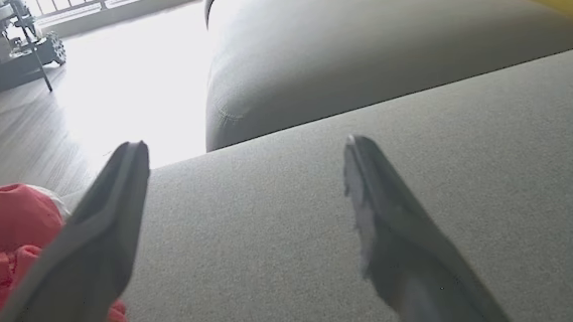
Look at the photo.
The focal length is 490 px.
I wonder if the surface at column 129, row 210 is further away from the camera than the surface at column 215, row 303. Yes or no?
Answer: No.
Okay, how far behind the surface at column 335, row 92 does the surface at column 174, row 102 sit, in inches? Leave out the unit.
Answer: 44.3
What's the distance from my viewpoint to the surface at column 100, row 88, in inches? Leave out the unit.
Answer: 87.1
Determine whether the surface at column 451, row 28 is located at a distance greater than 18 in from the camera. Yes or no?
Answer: Yes.
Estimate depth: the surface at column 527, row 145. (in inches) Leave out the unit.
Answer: 14.8
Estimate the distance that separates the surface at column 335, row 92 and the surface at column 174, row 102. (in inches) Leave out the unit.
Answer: 48.6
